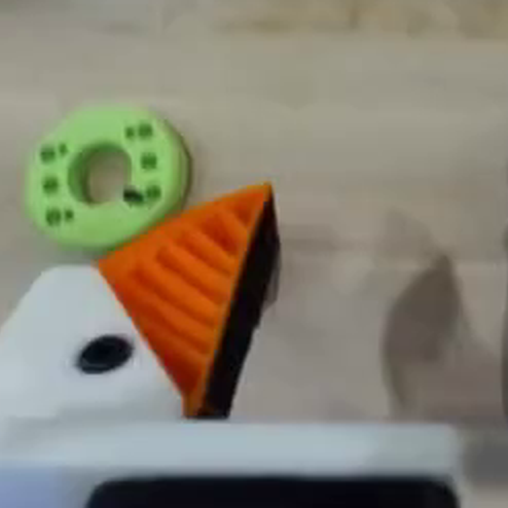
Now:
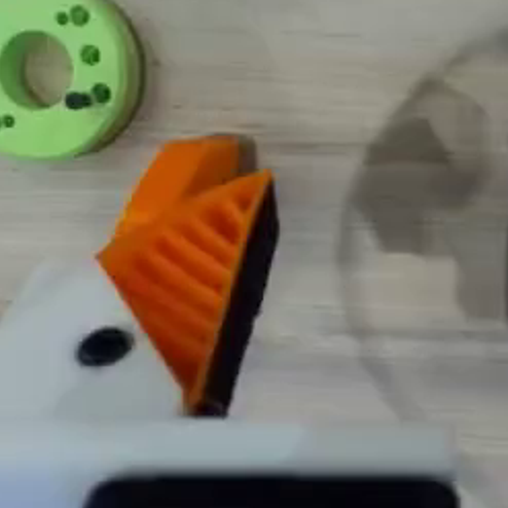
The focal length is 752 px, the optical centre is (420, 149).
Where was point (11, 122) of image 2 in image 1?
[70, 215]
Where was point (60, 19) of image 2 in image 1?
[128, 132]
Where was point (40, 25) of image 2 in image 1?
[110, 135]
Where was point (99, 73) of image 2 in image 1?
[154, 175]
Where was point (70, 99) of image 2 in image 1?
[126, 196]
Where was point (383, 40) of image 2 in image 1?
[397, 159]
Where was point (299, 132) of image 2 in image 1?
[320, 235]
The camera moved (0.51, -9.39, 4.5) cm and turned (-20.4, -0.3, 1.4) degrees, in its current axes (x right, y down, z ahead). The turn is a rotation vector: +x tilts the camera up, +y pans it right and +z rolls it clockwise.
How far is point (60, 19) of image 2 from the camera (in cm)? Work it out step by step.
Match in image 1: (128, 132)
Lens distortion: small
Corrected for the turn = (128, 132) rotated by (20.4, 0.3, -1.4) degrees = (107, -142)
Disparity in y = -142 − 19 = -161 px
Pixels from centre = -142 − 149 = -291 px
Depth = (focal length × move down − pixels from centre × move ahead) ÷ disparity = (752 × (-9.39) − (-291) × 4.5) ÷ (-161) = (-7061.28 − (-1309.5)) ÷ (-161) = -5751.78 ÷ (-161) = 35.7 cm
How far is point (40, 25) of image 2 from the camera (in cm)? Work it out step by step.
Match in image 1: (110, 135)
Lens distortion: small
Corrected for the turn = (110, 135) rotated by (20.4, 0.3, -1.4) degrees = (89, -138)
Disparity in y = -138 − 25 = -163 px
Pixels from centre = -138 − 149 = -287 px
Depth = (focal length × move down − pixels from centre × move ahead) ÷ disparity = (752 × (-9.39) − (-287) × 4.5) ÷ (-163) = (-7061.28 − (-1291.5)) ÷ (-163) = -5769.78 ÷ (-163) = 35.4 cm
